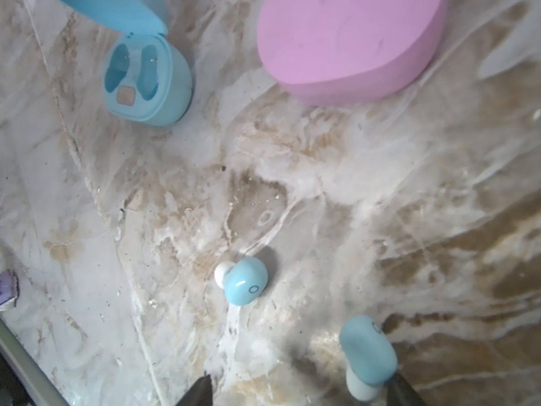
Prompt: Which horizontal direction in the frame should the gripper slide to get away from the glossy pale-blue earbud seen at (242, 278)?
Response: Right

Prompt: Moving the glossy pale-blue earbud toward the blue charging case seen at (147, 82): up or down, as seen in the picture?
Response: Up

Prompt: Would the pink case seen at (343, 52) be close enough for the gripper if its fingertips can move just 5 centimetres? Answer yes or no.
Response: No

Prompt: In the camera view, which way is the blue charging case seen at (147, 82) from the glossy pale-blue earbud: left or right?
Response: Left

